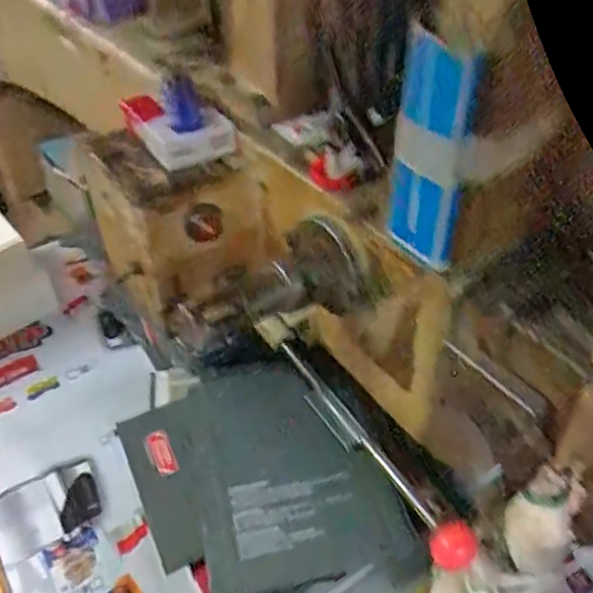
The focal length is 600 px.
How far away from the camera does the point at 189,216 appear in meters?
0.45

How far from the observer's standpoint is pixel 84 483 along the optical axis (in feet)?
1.96

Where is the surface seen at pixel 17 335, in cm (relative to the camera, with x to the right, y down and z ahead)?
(-34.5, 4.8, 74.5)

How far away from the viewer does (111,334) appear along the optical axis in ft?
2.42

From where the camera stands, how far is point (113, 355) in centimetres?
71.0

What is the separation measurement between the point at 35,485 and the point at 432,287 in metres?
0.46

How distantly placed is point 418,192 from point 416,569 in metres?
0.36

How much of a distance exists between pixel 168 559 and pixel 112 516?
107 mm

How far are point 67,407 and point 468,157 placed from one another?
544 millimetres

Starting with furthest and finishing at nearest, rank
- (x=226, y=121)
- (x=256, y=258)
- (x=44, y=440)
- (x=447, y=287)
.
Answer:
(x=44, y=440) > (x=256, y=258) > (x=226, y=121) > (x=447, y=287)

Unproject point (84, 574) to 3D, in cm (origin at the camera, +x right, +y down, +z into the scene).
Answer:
(-18.6, 24.3, 52.8)

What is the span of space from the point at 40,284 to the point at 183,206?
34.7 cm

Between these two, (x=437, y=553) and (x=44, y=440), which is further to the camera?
(x=44, y=440)

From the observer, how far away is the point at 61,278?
80.4 centimetres

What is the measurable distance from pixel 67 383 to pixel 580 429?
0.56 metres

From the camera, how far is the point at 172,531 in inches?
19.71

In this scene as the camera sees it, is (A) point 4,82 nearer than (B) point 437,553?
No

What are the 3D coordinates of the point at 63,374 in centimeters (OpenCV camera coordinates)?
(-27.0, 9.1, 69.7)

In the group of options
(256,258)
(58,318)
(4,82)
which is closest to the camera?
(256,258)

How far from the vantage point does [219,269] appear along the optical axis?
0.49 meters

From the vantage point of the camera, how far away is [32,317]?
0.74 meters

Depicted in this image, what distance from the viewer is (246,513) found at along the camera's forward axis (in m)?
0.51

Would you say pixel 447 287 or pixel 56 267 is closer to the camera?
pixel 447 287
